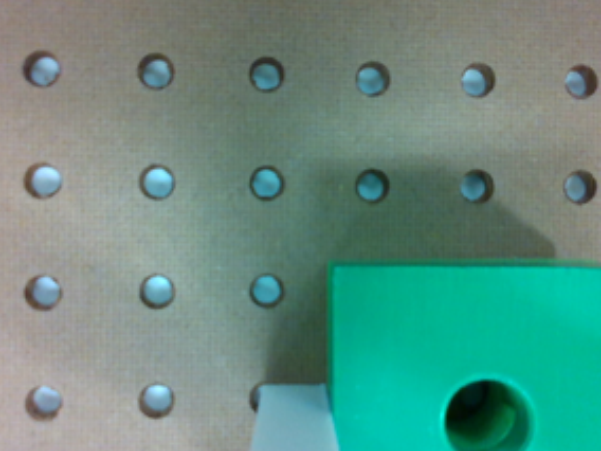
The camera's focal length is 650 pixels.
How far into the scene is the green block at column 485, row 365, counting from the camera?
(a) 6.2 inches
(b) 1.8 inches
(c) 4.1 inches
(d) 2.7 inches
(b)
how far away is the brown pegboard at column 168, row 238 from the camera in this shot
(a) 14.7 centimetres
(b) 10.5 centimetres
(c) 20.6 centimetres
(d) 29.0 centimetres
(a)
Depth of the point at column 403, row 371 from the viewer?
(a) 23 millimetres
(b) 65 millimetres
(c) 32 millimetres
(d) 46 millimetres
(b)
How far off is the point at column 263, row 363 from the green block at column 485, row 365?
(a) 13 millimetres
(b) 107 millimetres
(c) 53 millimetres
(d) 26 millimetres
(b)
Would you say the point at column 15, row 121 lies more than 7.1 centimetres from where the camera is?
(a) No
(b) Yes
(b)
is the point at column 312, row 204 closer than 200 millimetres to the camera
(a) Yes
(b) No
(a)
